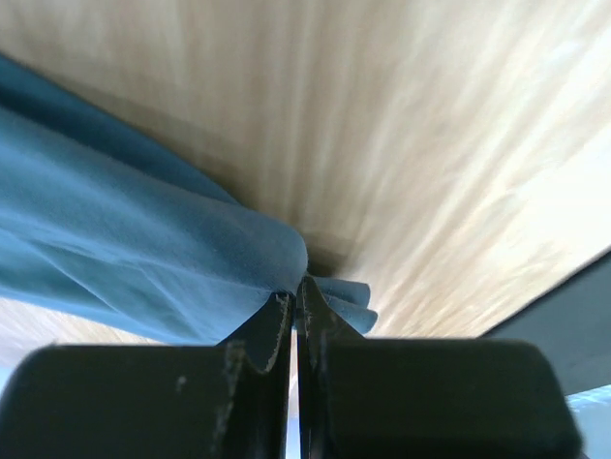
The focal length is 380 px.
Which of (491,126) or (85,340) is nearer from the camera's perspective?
(491,126)

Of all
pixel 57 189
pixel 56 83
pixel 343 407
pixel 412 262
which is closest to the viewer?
pixel 343 407

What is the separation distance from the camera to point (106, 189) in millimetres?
136

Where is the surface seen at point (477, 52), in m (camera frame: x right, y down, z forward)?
(0.043, -0.044, 0.093)

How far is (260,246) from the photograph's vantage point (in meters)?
0.15

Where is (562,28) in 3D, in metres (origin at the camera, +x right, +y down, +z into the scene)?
(0.059, -0.046, 0.086)

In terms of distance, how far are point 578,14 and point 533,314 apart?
16.3 centimetres

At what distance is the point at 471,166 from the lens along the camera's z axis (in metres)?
0.12

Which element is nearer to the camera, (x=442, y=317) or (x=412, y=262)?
(x=412, y=262)

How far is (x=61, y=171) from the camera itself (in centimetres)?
13.2

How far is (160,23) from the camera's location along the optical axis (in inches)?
3.85

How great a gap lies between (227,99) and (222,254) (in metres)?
0.06

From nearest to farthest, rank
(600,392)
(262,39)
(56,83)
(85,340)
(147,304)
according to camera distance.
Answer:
(262,39), (56,83), (147,304), (600,392), (85,340)

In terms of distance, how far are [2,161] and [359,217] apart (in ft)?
0.43

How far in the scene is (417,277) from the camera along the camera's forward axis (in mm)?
188

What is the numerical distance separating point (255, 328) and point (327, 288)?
9.0 cm

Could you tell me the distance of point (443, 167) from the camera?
126 millimetres

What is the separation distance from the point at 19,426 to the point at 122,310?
0.622 feet

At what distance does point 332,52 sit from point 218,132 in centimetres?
4.8

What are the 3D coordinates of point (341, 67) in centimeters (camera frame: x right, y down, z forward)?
(1.0, -4.3, 10.1)

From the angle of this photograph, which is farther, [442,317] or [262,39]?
[442,317]

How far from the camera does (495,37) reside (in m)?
0.09

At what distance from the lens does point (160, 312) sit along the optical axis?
0.683ft
